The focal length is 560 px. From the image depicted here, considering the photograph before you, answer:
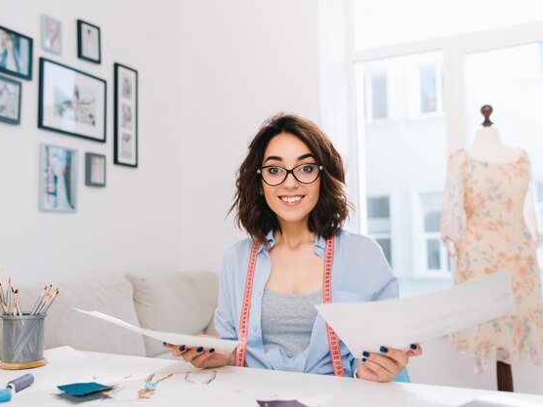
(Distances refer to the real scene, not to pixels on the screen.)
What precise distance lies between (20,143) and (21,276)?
1.93 feet

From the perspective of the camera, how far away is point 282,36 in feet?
11.2

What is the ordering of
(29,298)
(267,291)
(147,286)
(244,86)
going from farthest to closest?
(244,86) → (147,286) → (29,298) → (267,291)

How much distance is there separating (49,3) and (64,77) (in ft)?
1.16

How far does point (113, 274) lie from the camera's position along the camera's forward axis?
2.87m

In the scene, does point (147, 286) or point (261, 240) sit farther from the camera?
point (147, 286)

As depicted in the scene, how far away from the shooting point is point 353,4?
3.73m

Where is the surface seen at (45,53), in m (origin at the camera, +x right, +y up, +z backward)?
(-1.07, 0.71, -2.61)

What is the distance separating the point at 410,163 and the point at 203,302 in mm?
2011

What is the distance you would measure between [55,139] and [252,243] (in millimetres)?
1507

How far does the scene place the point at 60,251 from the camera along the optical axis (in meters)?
2.66

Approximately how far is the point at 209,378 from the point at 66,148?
6.27ft

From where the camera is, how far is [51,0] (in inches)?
105

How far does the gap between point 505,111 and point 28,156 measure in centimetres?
272

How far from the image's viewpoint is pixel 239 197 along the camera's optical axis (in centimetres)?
165

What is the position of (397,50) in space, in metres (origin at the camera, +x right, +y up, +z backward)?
(0.80, 0.97, -3.54)

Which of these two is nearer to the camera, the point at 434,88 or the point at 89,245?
the point at 89,245

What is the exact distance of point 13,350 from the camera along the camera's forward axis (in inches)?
48.1

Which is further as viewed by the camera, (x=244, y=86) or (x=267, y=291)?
(x=244, y=86)

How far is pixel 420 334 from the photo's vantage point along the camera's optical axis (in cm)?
98

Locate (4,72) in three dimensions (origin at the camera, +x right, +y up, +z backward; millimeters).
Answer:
(-1150, 563, -2379)

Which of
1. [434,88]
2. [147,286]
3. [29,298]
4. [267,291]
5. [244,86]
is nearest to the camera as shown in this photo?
[267,291]

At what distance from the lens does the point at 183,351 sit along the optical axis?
1.17 meters
